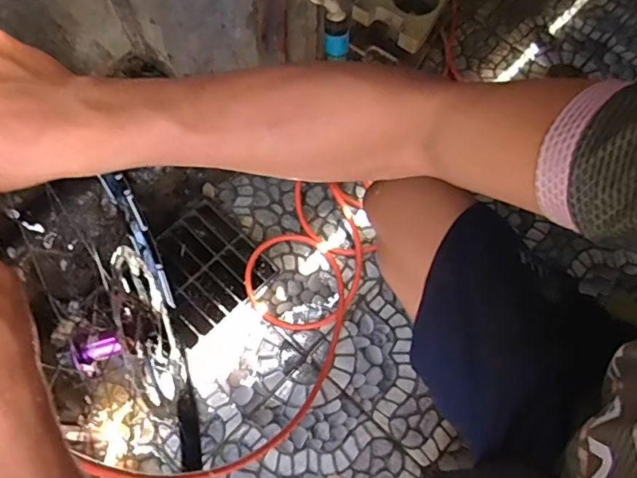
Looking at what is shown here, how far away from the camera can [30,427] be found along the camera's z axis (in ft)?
0.87

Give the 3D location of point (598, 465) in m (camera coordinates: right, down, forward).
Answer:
(0.150, 0.121, 0.281)

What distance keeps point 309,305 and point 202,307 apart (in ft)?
0.61

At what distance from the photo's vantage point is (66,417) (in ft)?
2.56

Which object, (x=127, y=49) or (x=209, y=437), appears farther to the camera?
(x=209, y=437)

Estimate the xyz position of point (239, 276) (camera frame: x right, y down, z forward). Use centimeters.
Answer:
(-14.3, 6.8, 95.0)

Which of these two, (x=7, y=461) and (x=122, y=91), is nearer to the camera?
(x=7, y=461)

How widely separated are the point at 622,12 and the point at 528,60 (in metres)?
0.26

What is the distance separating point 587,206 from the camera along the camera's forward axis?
0.27m

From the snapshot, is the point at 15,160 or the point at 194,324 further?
the point at 194,324

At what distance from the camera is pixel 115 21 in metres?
0.69

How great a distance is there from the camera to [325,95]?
0.33m

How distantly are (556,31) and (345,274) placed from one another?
29.53 inches

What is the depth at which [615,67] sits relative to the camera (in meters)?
1.14

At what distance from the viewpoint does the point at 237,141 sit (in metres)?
0.33

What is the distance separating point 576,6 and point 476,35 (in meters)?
0.23

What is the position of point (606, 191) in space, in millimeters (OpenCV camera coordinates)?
(142, -24, 259)

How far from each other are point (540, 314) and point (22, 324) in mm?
495

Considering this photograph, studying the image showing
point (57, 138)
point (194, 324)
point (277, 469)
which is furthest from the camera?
point (194, 324)

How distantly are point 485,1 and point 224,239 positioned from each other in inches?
30.71

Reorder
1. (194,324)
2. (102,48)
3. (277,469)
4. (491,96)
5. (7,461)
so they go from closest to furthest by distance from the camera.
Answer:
(7,461) → (491,96) → (102,48) → (277,469) → (194,324)

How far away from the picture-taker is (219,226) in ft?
3.21

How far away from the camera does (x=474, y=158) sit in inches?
12.75
